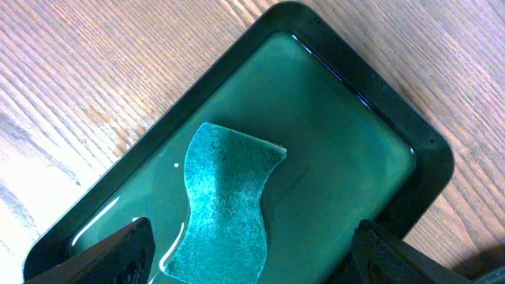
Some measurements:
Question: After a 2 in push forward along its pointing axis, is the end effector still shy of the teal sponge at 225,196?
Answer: yes

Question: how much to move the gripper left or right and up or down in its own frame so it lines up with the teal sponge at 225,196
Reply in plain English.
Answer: Aligning the claw with the teal sponge at 225,196 in gripper coordinates takes 21 mm left and 50 mm down.

